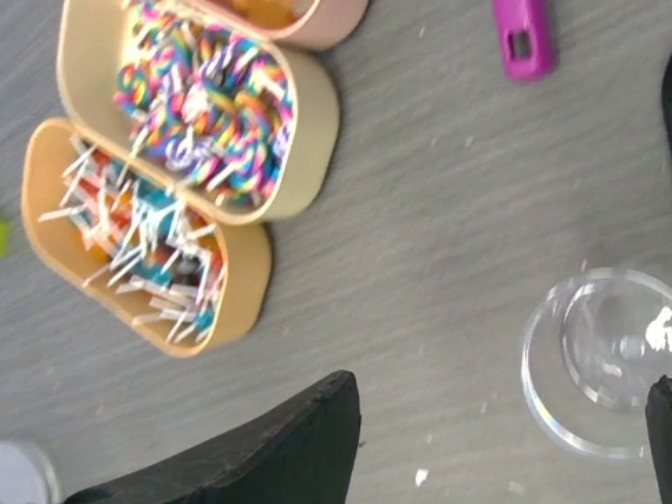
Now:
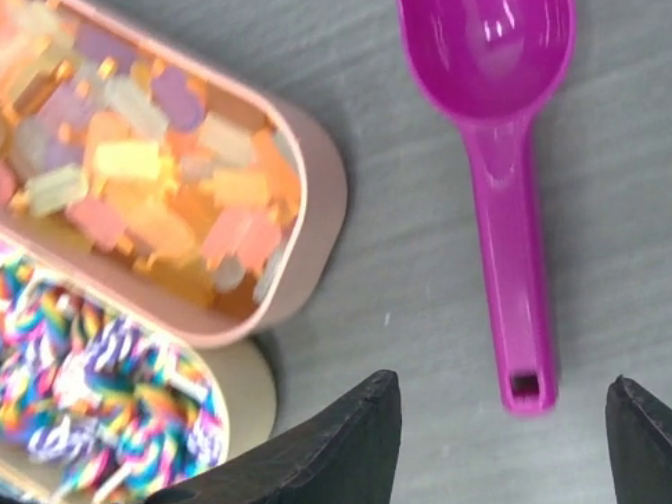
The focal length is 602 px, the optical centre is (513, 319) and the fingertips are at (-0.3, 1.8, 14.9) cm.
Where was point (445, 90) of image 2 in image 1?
out of view
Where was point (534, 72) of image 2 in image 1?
out of view
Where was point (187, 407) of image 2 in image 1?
[273, 118]
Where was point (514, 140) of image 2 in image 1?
out of view
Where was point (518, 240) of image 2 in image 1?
out of view
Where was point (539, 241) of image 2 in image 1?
out of view
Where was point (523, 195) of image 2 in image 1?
out of view
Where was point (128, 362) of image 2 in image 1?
[231, 77]
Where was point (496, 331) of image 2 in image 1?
out of view
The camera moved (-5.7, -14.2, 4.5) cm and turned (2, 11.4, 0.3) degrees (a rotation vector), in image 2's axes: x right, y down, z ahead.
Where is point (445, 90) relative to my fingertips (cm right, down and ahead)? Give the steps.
Match in image 1: out of view, so can't triangulate
Depth by eye ≈ 20.4 cm
Right of the camera = (x - centre x) · depth / focal length = (445 - 513) · 20.4 / 602 = -2.3 cm
Down from the camera = (y - centre y) · depth / focal length = (90 - 319) · 20.4 / 602 = -7.8 cm
Offset = (right, down, depth) - fingertips = (-2.3, -7.8, 20.4) - (-0.3, 1.8, 14.9) = (-2.0, -9.6, 5.5) cm
Is that point where the fingertips would close? no
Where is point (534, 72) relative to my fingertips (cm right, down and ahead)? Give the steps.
Match in image 1: out of view, so can't triangulate
Depth by eye ≈ 20.4 cm
Right of the camera = (x - centre x) · depth / focal length = (534 - 513) · 20.4 / 602 = 0.7 cm
Down from the camera = (y - centre y) · depth / focal length = (72 - 319) · 20.4 / 602 = -8.4 cm
Offset = (right, down, depth) - fingertips = (0.7, -8.4, 20.4) - (-0.3, 1.8, 14.9) = (1.0, -10.2, 5.5) cm
Is that point where the fingertips would close? no
